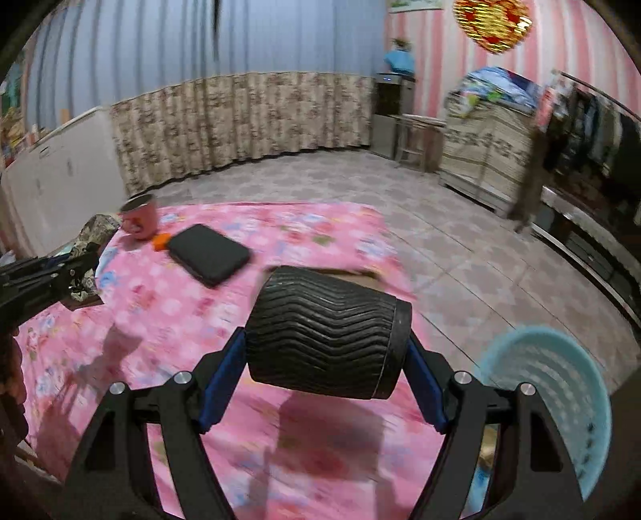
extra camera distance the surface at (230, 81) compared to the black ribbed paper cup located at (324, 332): 160.2 cm.
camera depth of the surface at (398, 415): 17.4 cm.
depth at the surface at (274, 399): 18.3 cm.
